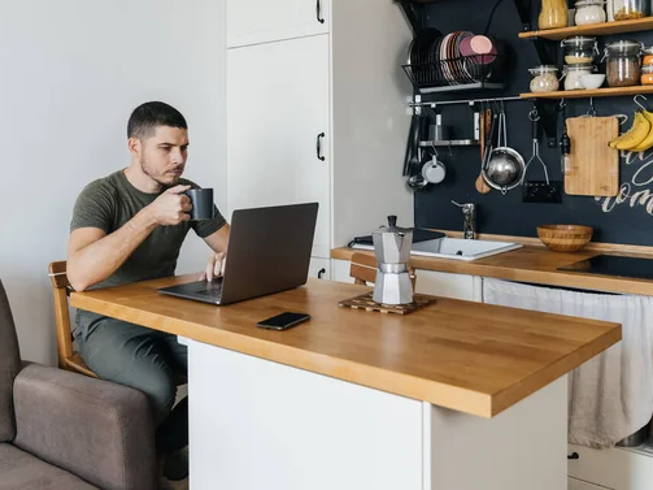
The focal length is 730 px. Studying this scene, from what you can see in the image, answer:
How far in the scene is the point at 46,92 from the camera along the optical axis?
2.61m

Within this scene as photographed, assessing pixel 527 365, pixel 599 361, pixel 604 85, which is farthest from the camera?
pixel 604 85

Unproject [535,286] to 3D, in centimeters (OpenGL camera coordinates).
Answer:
(72, -14, -249)

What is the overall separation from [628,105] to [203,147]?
177 centimetres

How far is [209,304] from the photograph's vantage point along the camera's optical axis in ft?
6.05

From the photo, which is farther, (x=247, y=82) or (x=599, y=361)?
(x=247, y=82)

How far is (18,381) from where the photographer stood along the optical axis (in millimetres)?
2047

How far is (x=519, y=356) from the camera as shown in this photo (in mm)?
1358

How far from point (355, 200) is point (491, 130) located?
0.66 m

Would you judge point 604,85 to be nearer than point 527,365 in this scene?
No

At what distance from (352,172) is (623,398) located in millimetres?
1406

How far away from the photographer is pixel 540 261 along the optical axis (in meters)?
2.60

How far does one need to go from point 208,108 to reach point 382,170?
0.82m

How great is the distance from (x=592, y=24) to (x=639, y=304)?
1079 mm

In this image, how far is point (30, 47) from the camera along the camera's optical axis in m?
2.55

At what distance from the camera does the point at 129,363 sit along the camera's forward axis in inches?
83.8

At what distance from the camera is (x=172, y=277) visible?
225 centimetres

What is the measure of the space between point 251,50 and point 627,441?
2.17m

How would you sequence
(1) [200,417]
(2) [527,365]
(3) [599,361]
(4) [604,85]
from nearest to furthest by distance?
(2) [527,365] < (1) [200,417] < (3) [599,361] < (4) [604,85]

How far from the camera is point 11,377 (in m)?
2.07

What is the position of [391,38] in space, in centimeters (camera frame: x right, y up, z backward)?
(29, 92, -324)

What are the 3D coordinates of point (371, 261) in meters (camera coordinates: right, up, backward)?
(0.14, -0.05, -2.31)

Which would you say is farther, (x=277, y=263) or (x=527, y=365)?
(x=277, y=263)
